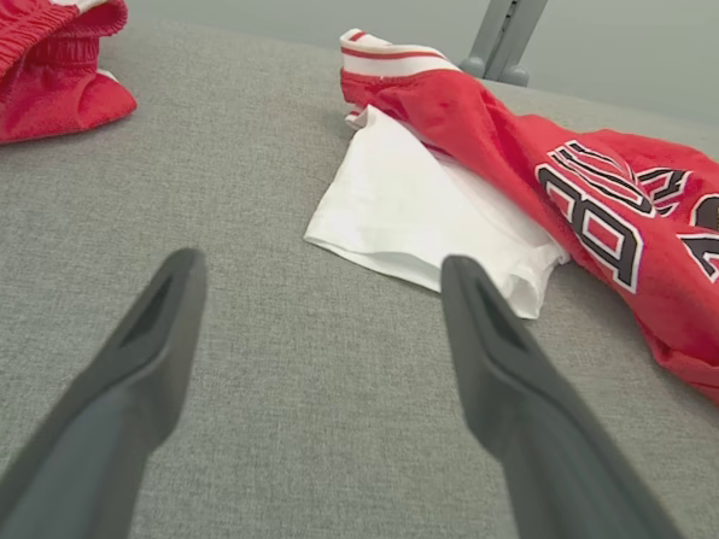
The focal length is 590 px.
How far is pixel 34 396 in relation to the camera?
209 mm

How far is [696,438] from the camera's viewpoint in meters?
0.28

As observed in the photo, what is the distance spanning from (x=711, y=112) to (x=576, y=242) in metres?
0.82

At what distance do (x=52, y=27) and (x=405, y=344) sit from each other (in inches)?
9.09

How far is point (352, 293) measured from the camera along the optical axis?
0.28m

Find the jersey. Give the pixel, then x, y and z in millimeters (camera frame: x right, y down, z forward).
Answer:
[679, 238], at (150, -15, 288)

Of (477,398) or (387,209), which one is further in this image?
(387,209)

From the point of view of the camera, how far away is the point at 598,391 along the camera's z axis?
0.28m

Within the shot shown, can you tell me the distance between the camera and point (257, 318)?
25.6cm

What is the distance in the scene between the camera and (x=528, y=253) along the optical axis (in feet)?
1.02

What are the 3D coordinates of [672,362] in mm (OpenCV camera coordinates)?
(144, 43, 287)

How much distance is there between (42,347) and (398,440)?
0.474ft

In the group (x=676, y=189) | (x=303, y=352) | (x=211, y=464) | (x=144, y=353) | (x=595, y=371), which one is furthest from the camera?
(x=676, y=189)

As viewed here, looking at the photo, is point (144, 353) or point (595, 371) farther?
point (595, 371)

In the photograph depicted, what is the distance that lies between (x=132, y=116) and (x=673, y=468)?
325 millimetres

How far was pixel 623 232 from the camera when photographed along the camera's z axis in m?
0.29

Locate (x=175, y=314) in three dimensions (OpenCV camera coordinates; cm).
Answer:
(-2.8, 0.7, 8.7)

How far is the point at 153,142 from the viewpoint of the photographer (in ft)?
1.04
